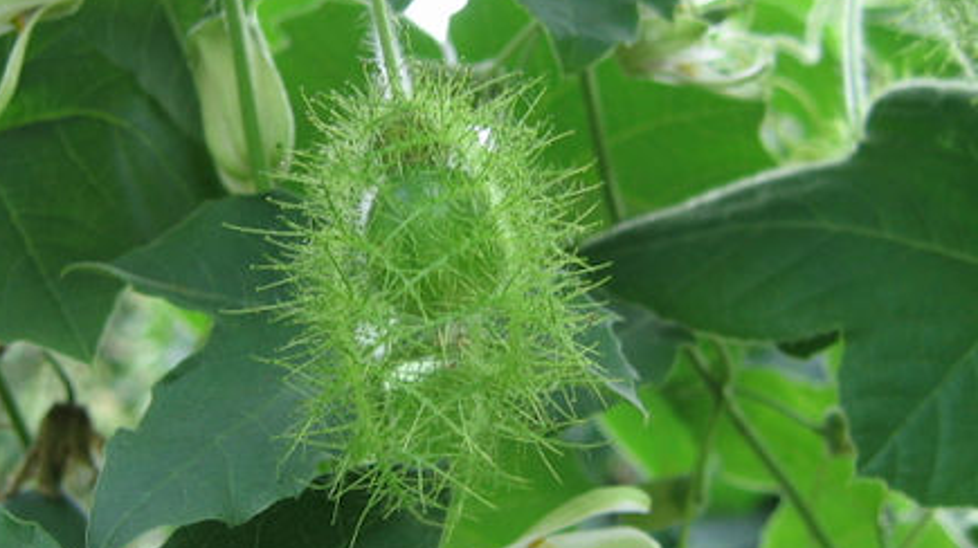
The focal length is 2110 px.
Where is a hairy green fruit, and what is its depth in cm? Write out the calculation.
Position in the image: (435, 293)
Endpoints: (430, 504), (435, 77)
Size in pixels = √((435 - 430)² + (504 - 77)²) = 427 px
Actual size ≈ 5.2 cm
Depth = focal length · actual size / size in pixels = 2110 · 5.2 / 427 = 25.7 cm
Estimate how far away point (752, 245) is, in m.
0.332
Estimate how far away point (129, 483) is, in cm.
26.5
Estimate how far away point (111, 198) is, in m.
0.339
